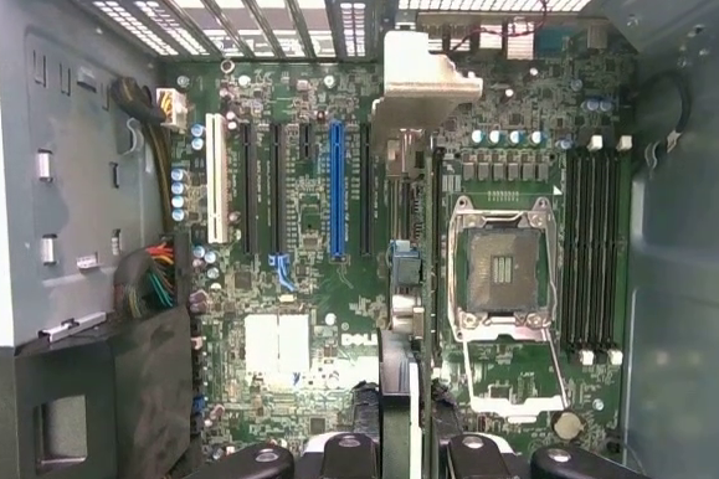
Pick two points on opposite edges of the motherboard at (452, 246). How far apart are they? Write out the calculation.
Real span: about 30.2 cm
Opposite edges: (194, 253), (624, 242)
Span in the image = sqrt((624 - 194)^2 + (253 - 242)^2) = 430 px
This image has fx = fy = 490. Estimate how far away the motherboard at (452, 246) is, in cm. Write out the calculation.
Distance = focal length * real span / span in the image = 490 * 30.2 / 430 = 34.4 cm
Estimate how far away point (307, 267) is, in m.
0.343
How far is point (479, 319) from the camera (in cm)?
34.5
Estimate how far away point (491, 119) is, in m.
0.338
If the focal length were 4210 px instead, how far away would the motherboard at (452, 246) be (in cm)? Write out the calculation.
Distance = focal length * real span / span in the image = 4210 * 30.2 / 430 = 295.7 cm
